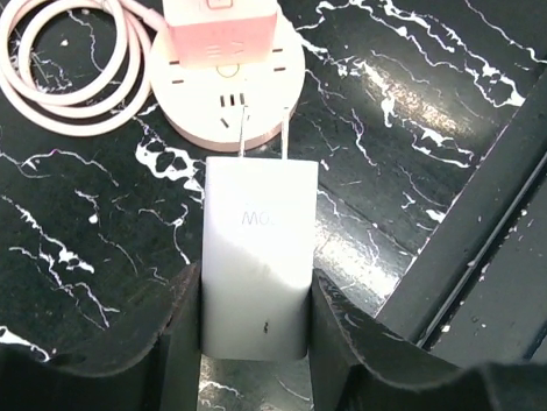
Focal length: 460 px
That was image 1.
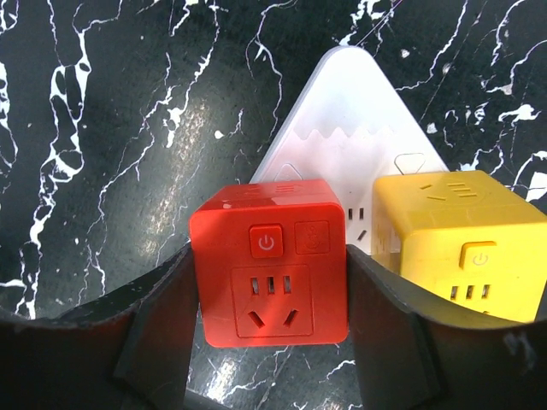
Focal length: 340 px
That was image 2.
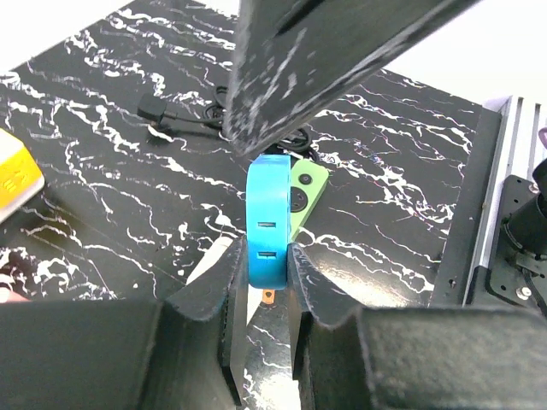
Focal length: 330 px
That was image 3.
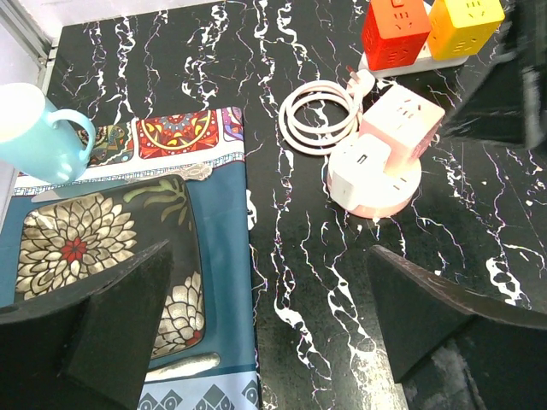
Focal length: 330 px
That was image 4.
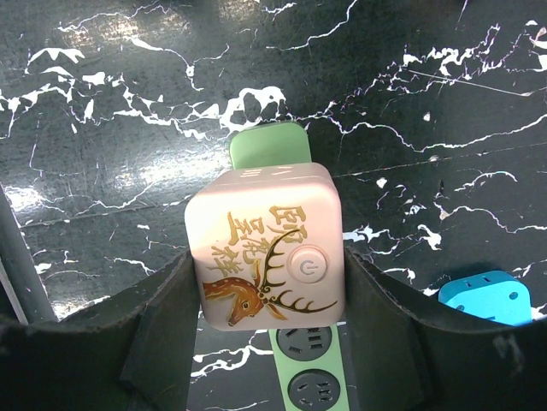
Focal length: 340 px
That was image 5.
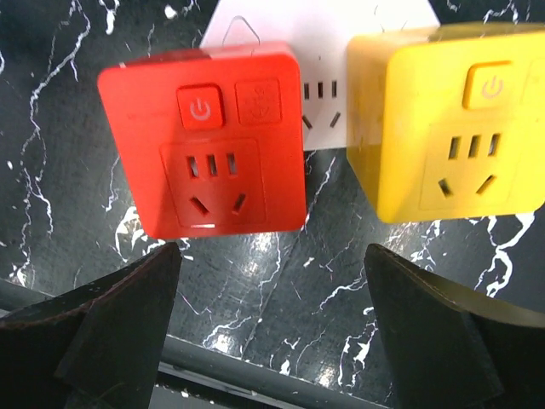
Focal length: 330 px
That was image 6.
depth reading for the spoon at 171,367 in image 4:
0.316 m
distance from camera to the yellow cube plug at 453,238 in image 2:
0.124 m
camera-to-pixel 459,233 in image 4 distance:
0.355 m
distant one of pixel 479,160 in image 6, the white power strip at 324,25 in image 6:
the white power strip at 324,25 in image 6
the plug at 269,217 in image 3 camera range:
0.130 m
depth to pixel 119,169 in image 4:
0.426 m
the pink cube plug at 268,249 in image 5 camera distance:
0.119 m
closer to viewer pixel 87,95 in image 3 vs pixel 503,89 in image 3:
pixel 87,95 in image 3
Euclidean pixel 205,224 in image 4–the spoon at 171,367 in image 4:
0.149 m
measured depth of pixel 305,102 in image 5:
0.208 m
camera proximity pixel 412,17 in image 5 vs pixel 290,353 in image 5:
pixel 412,17 in image 5
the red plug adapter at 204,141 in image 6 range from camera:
0.105 m
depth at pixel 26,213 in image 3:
0.391 m
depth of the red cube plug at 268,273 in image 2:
0.130 m
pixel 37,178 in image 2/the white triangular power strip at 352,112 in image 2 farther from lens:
pixel 37,178 in image 2
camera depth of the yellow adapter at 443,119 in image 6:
0.099 m
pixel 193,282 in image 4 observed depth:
0.335 m
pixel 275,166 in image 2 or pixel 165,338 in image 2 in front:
pixel 165,338 in image 2
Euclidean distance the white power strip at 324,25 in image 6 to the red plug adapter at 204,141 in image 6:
0.080 m
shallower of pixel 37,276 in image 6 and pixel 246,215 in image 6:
pixel 246,215 in image 6
